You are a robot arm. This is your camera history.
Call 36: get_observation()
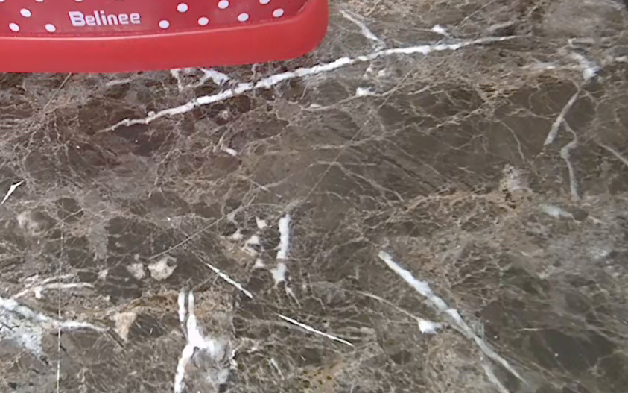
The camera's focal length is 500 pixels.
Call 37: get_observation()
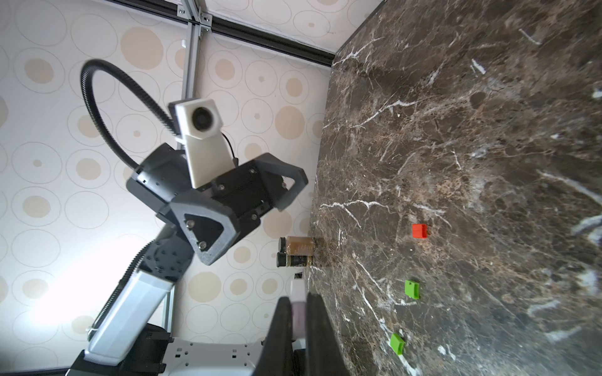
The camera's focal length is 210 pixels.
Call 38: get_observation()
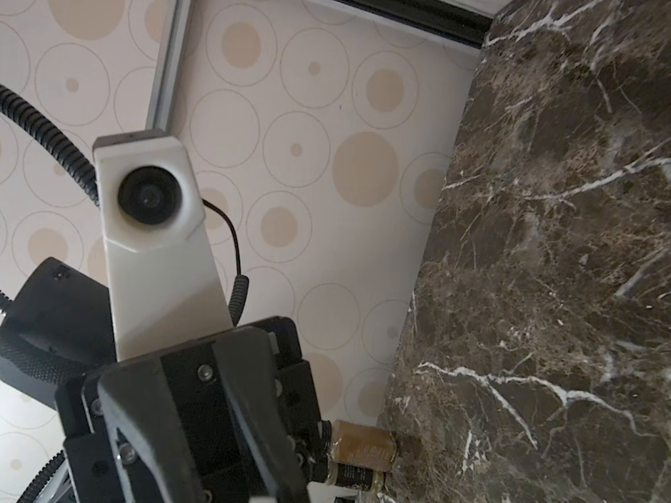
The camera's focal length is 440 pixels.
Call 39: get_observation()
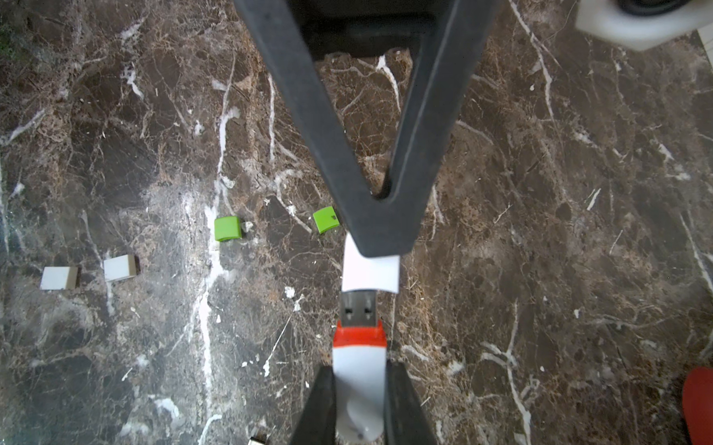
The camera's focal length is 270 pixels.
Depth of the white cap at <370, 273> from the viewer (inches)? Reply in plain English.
Estimated at 3.2 inches.
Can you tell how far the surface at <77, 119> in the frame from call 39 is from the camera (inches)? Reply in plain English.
9.3 inches or so.
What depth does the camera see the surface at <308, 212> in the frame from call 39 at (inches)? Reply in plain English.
About 9.3 inches from the camera.
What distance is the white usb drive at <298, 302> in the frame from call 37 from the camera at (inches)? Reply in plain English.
I'd say 3.5 inches.
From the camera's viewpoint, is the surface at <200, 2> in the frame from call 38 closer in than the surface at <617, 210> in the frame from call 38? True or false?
false
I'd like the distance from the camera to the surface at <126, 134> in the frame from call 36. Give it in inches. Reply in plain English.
Roughly 12.1 inches.
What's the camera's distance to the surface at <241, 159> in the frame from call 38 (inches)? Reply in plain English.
I'd say 26.3 inches.
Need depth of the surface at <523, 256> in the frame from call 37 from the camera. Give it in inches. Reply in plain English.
The camera is 7.0 inches from the surface at <523, 256> in the frame from call 37.
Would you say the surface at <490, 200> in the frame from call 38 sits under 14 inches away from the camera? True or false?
false
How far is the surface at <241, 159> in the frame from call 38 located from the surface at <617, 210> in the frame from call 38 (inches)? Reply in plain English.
About 18.5 inches.
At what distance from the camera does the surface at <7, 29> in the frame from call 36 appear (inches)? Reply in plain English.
10.8 inches or so.
